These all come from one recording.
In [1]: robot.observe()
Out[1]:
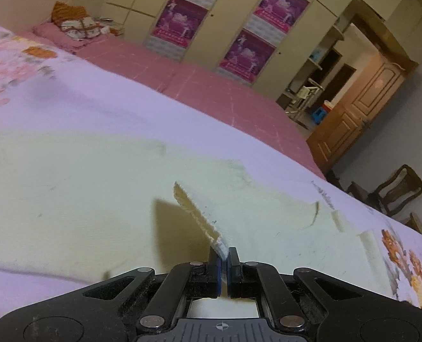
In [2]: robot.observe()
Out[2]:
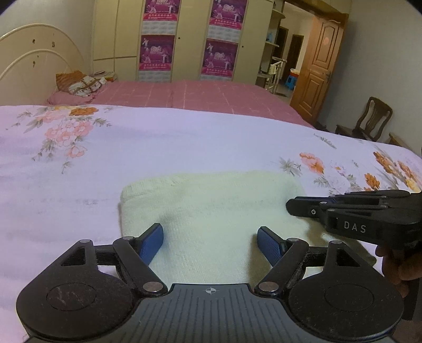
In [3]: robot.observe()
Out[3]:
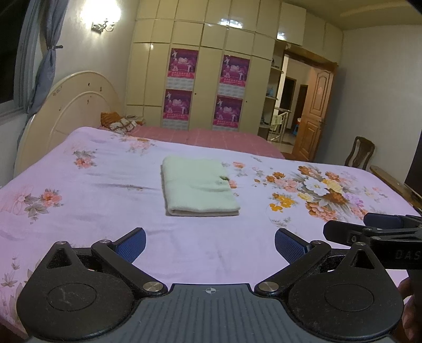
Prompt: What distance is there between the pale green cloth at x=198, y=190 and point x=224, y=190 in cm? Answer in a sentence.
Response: Between the pale green cloth at x=198, y=190 and point x=224, y=190, the distance is 9 cm.

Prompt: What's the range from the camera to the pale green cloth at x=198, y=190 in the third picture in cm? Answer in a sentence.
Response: Along the camera's viewing axis, the pale green cloth at x=198, y=190 in the third picture is 65 cm out.

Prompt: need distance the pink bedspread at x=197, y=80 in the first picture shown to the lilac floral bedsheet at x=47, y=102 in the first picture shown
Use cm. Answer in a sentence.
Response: The distance separating the pink bedspread at x=197, y=80 in the first picture shown and the lilac floral bedsheet at x=47, y=102 in the first picture shown is roughly 132 cm.

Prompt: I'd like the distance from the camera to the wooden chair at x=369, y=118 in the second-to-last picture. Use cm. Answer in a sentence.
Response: The distance from the camera to the wooden chair at x=369, y=118 in the second-to-last picture is 186 cm.

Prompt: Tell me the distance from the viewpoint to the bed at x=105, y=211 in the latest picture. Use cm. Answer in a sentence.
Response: The camera is separated from the bed at x=105, y=211 in the latest picture by 48 cm.

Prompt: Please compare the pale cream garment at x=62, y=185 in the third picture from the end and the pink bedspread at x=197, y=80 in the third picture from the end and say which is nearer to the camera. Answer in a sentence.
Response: Of the two, the pale cream garment at x=62, y=185 in the third picture from the end and the pink bedspread at x=197, y=80 in the third picture from the end, the one nearest the camera is the pale cream garment.

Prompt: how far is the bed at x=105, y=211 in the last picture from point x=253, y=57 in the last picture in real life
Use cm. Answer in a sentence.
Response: The vector from point x=253, y=57 in the last picture to the bed at x=105, y=211 in the last picture has a length of 294 cm.

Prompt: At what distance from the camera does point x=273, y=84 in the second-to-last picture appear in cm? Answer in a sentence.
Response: Point x=273, y=84 in the second-to-last picture sits 401 cm from the camera.

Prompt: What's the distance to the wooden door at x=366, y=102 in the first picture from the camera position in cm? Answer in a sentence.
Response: Relative to the camera, the wooden door at x=366, y=102 in the first picture sits at a depth of 257 cm.

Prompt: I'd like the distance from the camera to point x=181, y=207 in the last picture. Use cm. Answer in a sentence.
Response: The distance between the lens and point x=181, y=207 in the last picture is 55 cm.

